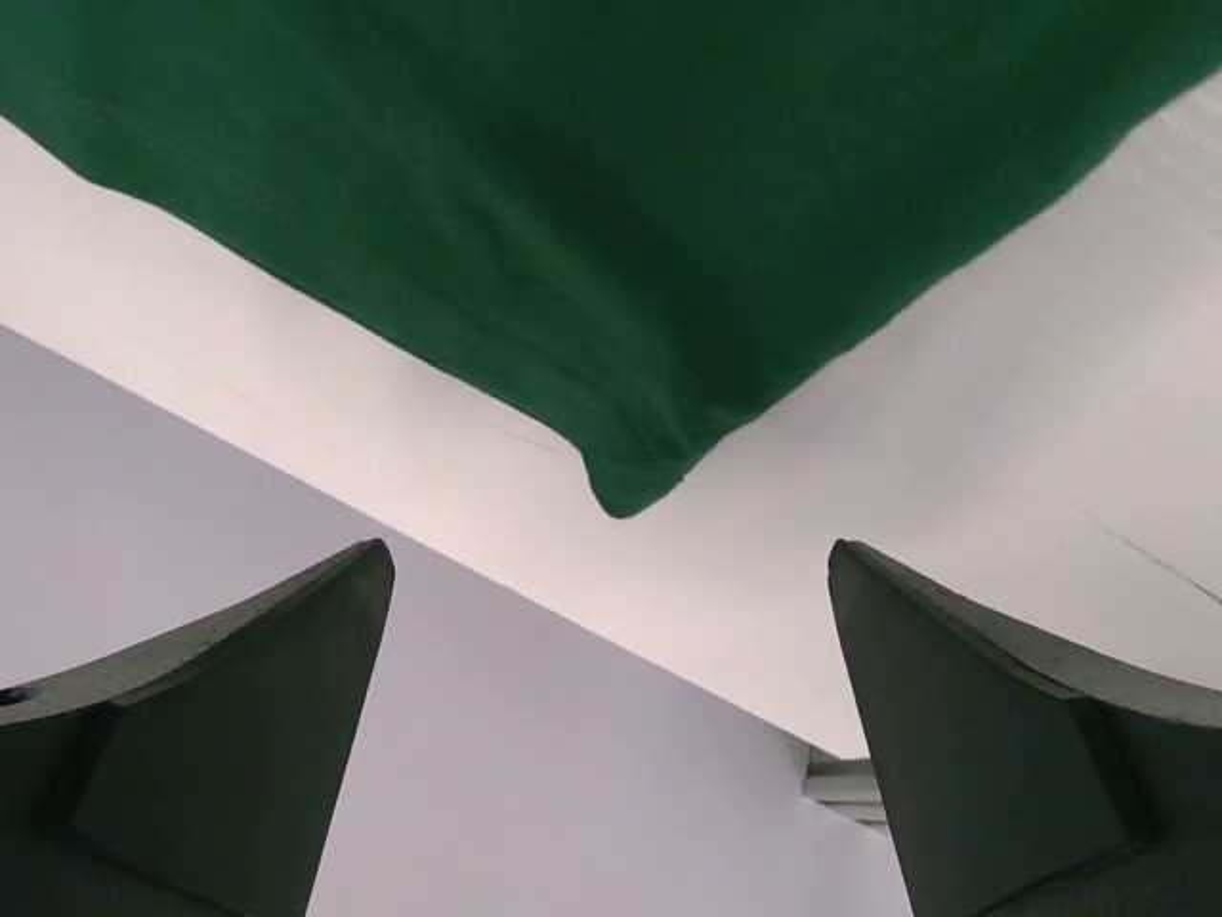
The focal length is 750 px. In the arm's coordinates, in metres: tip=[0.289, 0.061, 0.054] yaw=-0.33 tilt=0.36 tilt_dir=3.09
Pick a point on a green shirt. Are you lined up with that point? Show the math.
Green shirt: pixel (631, 191)
Spot straight below the gripper: (664, 418)
Offset right in the picture ≈ -0.010 m
Offset up in the picture ≈ 0.051 m
Picture right, in the arm's axes = (cos(yaw), sin(yaw)) = (cos(-0.33), sin(-0.33)) = (0.946, -0.324)
Picture up, in the arm's axes = (-sin(yaw), cos(yaw)) = (0.324, 0.946)
Move = offset right * picture right + offset up * picture up = -0.010 * (0.946, -0.324) + 0.051 * (0.324, 0.946) = (0.007, 0.051) m
Goal = tip + move = (0.289, 0.061) + (0.007, 0.051) = (0.296, 0.112) m
Distance to move = sqrt(0.007^2 + 0.051^2) = 0.051 m
Lined up (within 0.02 m)? 0.051 >= 0.02, so no
